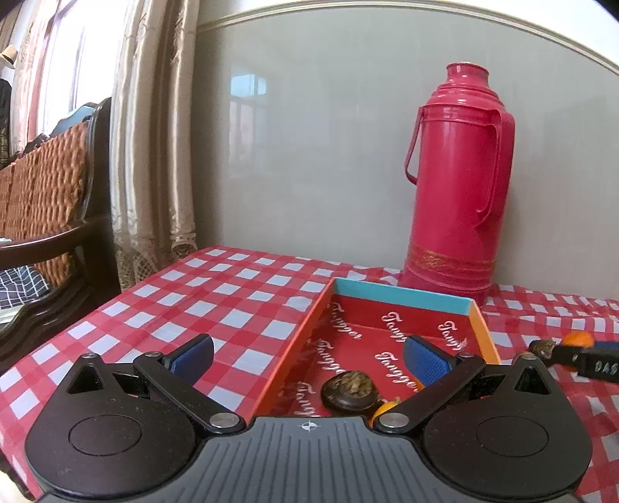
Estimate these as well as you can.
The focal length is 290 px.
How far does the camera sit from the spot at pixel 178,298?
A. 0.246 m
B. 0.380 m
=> B. 0.380 m
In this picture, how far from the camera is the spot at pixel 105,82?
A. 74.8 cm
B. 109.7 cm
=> A. 74.8 cm
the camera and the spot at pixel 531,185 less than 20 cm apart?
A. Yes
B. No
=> B. No
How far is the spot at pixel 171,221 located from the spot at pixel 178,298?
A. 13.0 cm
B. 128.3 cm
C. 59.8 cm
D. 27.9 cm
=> D. 27.9 cm
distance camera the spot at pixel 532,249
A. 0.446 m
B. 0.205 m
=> A. 0.446 m
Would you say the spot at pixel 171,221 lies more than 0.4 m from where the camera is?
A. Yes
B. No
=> A. Yes
